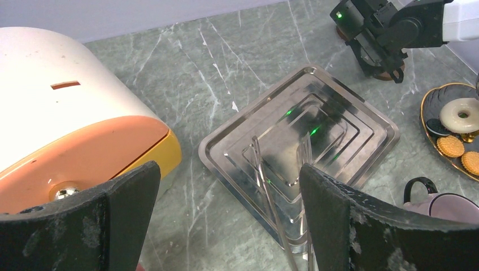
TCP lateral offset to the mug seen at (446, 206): 12.6 inches right.
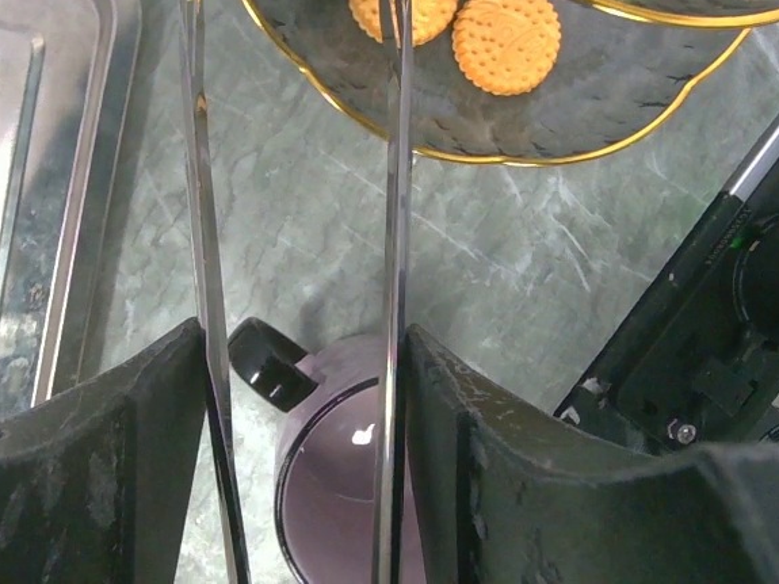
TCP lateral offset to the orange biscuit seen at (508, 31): 3.3 inches right.
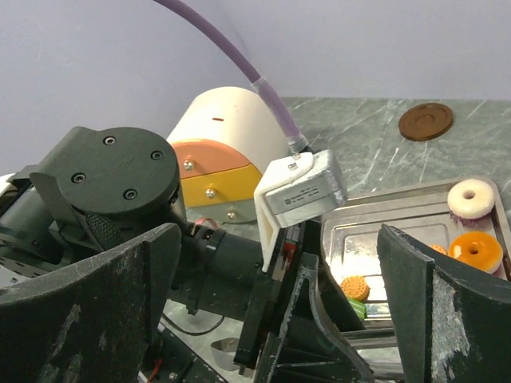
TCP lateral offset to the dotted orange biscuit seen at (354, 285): 4.2 inches right.
